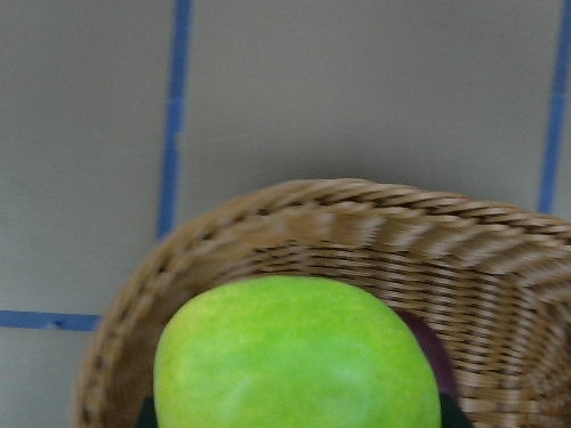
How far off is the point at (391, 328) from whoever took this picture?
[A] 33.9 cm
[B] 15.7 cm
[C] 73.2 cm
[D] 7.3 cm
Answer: B
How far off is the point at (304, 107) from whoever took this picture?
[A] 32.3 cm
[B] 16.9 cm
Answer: A
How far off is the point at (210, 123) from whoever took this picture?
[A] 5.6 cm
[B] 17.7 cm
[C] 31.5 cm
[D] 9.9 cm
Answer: C
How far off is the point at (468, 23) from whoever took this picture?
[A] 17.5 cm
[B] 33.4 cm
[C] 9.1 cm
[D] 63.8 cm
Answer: B
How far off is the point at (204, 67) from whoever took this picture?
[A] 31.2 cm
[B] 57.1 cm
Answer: A
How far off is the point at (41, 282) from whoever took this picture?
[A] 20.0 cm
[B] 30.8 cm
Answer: B
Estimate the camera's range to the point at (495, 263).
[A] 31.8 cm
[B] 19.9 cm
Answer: A
